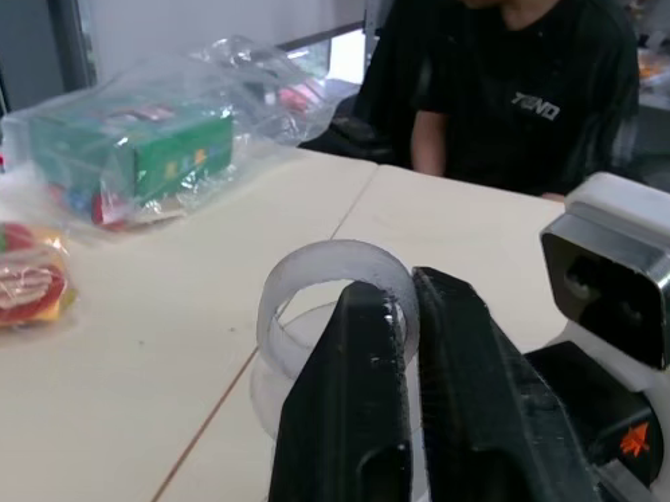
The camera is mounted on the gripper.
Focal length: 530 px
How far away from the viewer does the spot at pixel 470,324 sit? 7.7 centimetres, roughly.
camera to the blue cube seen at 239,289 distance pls I can't answer that: there isn't a blue cube in the photo.
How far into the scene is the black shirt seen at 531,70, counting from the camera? Maybe 86.2 centimetres.
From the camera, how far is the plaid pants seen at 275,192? I'd need a view that shows the plaid pants, and this one doesn't.
